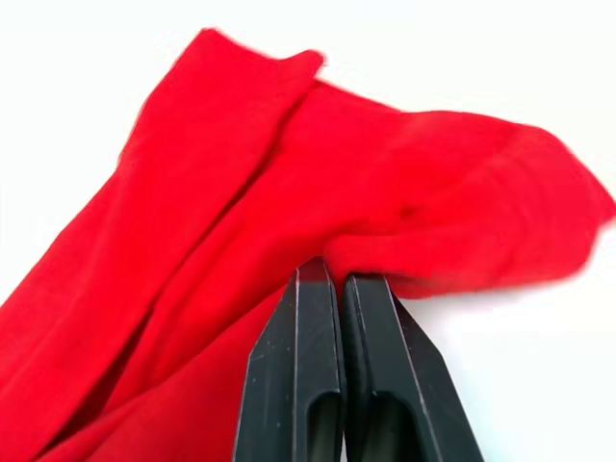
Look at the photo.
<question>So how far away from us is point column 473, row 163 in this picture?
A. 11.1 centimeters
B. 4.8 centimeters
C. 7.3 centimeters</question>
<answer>A</answer>
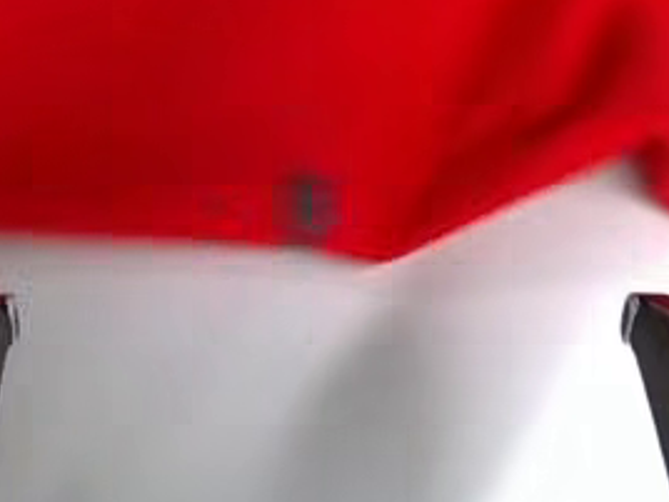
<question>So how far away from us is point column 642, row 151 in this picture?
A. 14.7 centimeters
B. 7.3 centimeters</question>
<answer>A</answer>
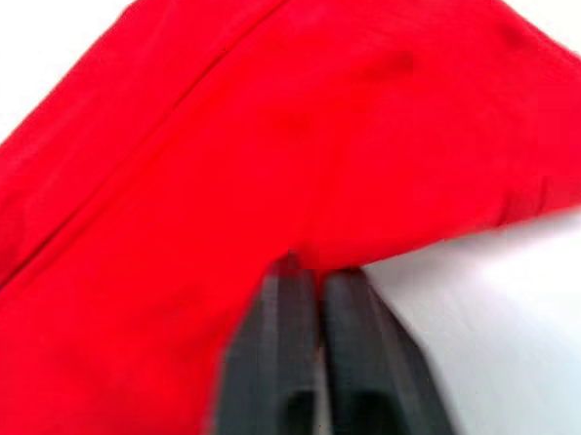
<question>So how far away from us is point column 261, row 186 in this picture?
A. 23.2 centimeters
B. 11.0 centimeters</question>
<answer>B</answer>
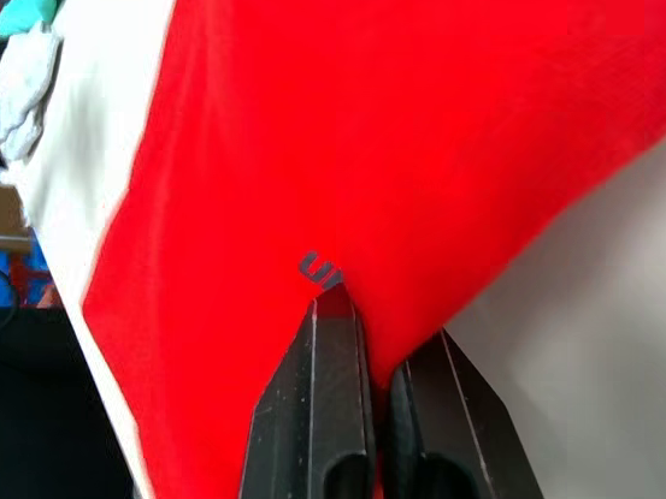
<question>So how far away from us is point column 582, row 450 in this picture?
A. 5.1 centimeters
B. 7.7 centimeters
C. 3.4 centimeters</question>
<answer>B</answer>
